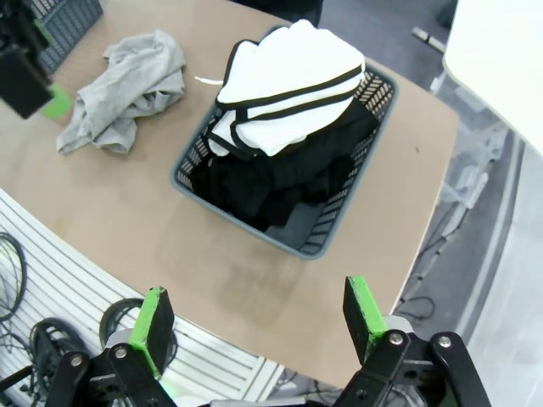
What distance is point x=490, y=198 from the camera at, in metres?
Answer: 1.487
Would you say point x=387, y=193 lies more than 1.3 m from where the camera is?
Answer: No.
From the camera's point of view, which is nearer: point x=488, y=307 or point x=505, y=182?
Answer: point x=488, y=307
